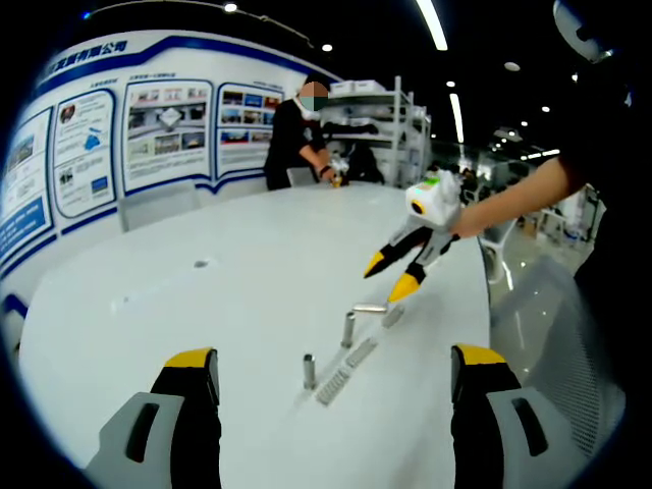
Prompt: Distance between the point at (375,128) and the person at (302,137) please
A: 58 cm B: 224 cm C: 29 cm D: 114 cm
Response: D

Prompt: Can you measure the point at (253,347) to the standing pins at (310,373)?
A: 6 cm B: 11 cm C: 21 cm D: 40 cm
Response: B

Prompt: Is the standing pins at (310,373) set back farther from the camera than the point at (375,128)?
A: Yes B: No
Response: B

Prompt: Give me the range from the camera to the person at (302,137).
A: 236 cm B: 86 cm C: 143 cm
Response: C

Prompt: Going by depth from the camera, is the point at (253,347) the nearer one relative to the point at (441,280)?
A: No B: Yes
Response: B

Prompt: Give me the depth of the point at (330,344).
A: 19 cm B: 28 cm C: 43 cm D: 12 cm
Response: B

